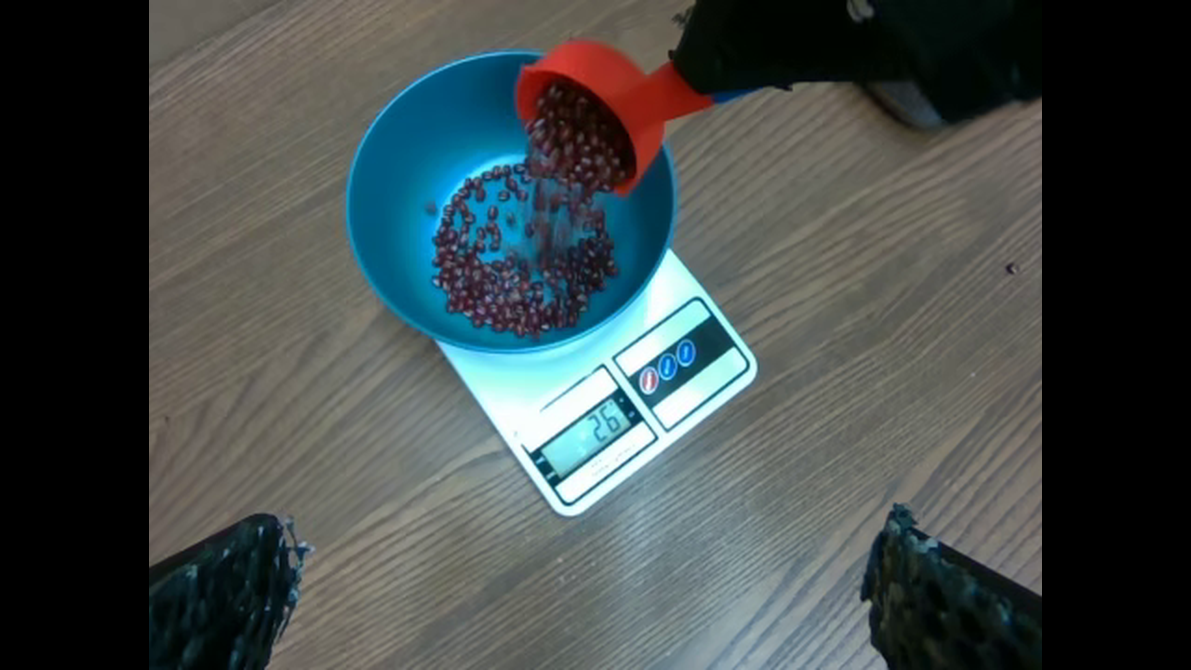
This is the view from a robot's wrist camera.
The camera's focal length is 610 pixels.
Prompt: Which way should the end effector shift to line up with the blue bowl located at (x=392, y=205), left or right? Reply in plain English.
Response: Left.

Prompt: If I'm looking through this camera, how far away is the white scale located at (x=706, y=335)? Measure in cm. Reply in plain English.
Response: Maybe 37.2 centimetres.

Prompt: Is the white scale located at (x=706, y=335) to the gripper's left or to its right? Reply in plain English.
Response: Right for the white scale located at (x=706, y=335).

